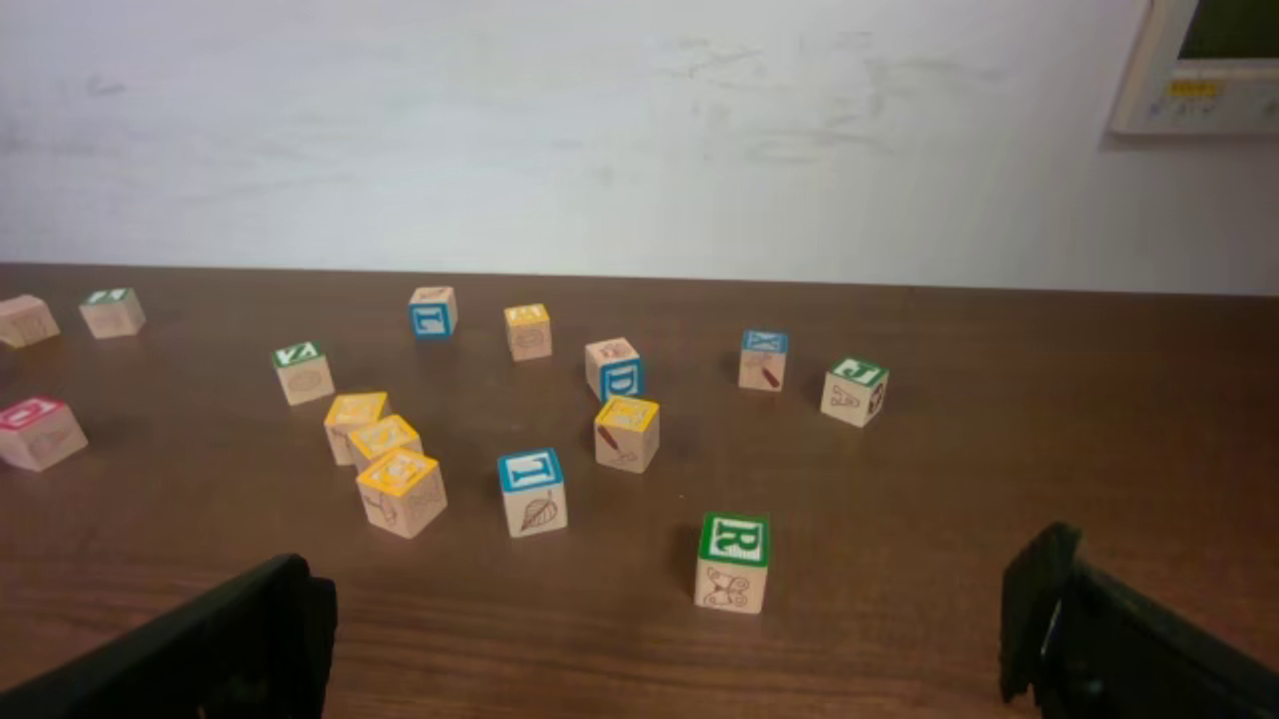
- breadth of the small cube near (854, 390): 0.04m
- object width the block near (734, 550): 0.03m
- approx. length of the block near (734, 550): 0.04m
